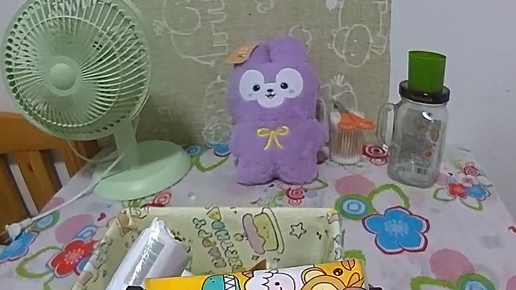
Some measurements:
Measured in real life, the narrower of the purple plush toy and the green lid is the green lid.
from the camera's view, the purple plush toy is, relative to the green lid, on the left.
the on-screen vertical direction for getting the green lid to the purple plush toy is down
